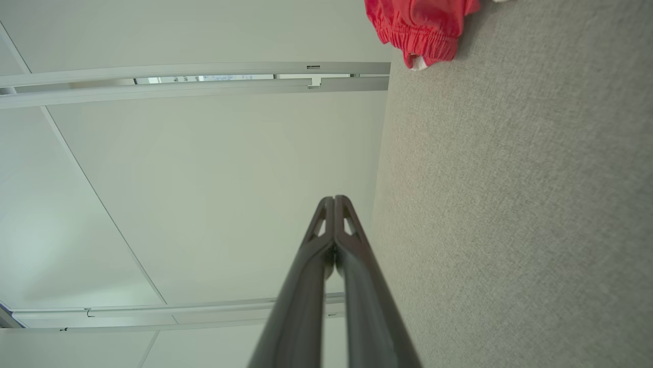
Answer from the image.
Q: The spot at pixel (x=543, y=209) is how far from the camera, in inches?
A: About 5in.
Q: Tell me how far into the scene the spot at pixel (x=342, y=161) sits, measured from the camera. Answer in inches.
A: About 33in.
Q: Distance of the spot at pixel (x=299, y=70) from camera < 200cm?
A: Yes.
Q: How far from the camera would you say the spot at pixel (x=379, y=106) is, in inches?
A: About 30in.
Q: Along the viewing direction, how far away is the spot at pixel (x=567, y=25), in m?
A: About 0.12m.
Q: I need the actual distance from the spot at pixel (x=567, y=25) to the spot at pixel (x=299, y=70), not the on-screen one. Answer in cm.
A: About 65cm.
